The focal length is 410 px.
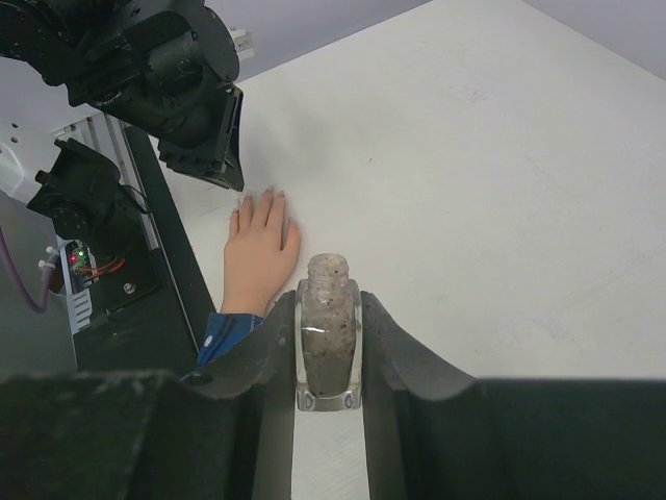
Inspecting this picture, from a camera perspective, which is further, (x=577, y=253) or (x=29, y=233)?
(x=29, y=233)

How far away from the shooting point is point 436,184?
0.541m

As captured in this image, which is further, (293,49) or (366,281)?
(293,49)

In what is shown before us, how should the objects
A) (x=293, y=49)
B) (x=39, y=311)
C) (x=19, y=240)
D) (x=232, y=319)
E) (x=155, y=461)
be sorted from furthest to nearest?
(x=293, y=49) > (x=19, y=240) > (x=39, y=311) > (x=232, y=319) > (x=155, y=461)

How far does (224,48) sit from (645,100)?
0.590 metres

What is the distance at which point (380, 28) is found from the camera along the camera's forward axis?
2.472 feet

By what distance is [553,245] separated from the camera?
1.549ft

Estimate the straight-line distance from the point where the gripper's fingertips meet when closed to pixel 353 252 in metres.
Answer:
0.352

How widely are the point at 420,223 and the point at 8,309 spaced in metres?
0.535

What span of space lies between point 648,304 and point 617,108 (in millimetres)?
307

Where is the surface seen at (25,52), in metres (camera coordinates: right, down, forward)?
(-0.212, -0.139, 0.277)

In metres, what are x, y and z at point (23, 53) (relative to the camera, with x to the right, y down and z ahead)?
(-0.214, -0.139, 0.278)

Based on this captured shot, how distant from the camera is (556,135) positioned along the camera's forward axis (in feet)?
1.832

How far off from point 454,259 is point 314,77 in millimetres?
418

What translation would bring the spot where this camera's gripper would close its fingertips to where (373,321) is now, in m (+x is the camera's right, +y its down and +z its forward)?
(0.012, 0.001, -0.037)

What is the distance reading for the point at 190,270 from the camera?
1.699 feet

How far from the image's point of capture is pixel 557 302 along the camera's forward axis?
1.428 feet

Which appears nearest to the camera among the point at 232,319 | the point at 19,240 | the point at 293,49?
the point at 232,319

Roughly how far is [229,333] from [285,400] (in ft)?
1.048

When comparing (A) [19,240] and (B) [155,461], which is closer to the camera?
(B) [155,461]

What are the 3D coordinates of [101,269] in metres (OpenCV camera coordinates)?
(-0.298, 0.018, 0.516)

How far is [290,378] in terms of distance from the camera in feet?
0.360

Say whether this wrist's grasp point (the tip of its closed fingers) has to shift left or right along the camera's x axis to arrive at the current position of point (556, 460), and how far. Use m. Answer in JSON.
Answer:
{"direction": "right", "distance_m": 0.018}

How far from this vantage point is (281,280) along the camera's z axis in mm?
467

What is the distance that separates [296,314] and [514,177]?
0.492 m

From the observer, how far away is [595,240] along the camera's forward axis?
468 millimetres

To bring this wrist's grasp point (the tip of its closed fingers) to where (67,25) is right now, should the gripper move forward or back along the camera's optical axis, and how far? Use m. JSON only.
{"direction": "forward", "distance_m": 0.120}
